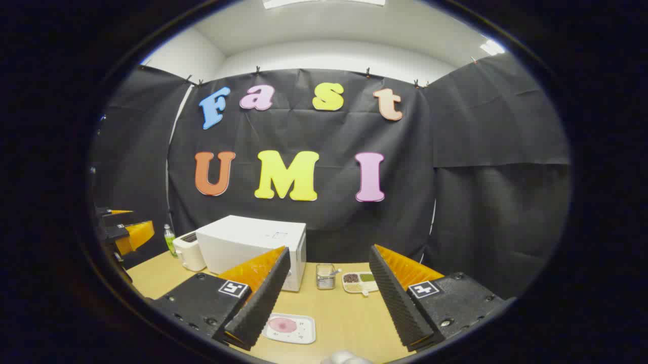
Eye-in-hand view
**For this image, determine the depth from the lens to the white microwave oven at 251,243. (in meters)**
~0.469 m

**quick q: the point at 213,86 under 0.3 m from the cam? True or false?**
False

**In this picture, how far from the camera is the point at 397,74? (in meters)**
~0.905 m

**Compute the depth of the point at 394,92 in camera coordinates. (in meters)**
~0.903 m

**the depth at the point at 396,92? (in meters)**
~0.902 m

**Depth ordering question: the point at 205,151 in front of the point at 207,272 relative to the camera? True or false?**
False

